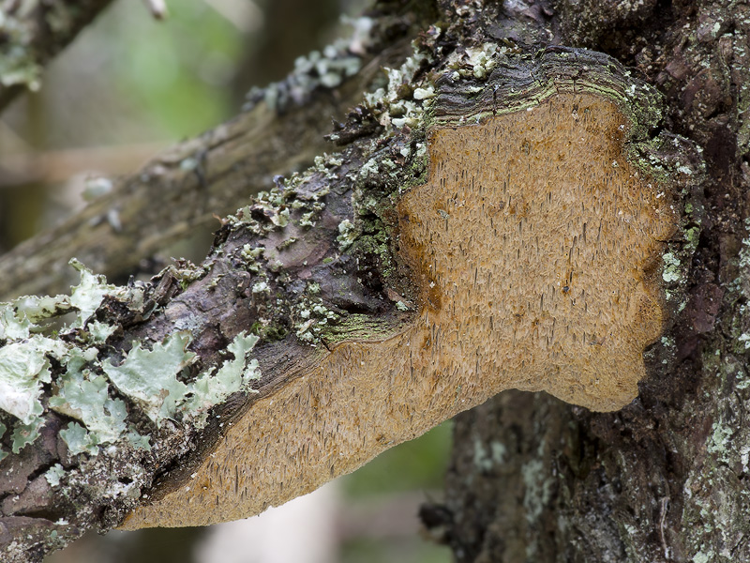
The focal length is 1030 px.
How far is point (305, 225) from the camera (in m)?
0.19
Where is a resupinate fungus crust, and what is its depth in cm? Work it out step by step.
Pixel: (483, 301)
Endpoints: (123, 526), (652, 117)
Span in pixels = √((652 − 123)² + (526 − 117)²) = 669 px
Real span ≈ 12.5 cm
Distance from the camera = focal length × real span ÷ span in pixels = 1030 × 12.5 ÷ 669 = 19.2 cm
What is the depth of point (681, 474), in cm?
20.5
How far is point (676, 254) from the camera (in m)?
0.19
